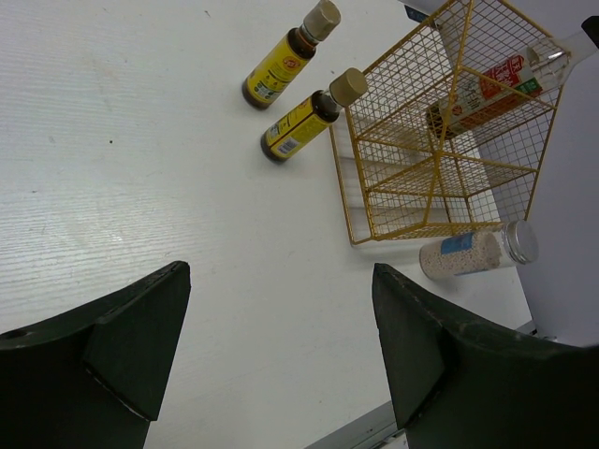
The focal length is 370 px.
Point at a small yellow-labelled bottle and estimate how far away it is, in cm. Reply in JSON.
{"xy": [314, 114], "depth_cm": 38.0}
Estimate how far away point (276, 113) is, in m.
0.485
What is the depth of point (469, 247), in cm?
50.6
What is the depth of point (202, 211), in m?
0.391
